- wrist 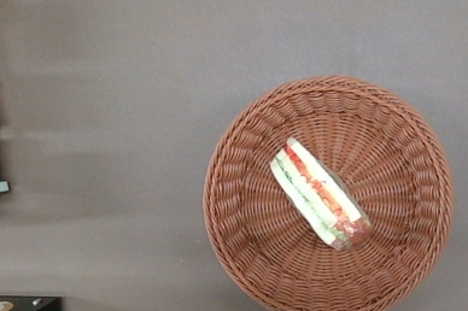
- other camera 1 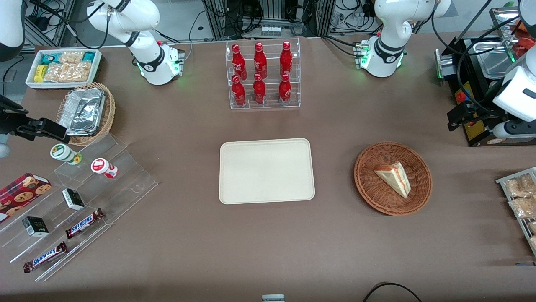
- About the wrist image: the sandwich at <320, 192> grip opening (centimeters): 5.3
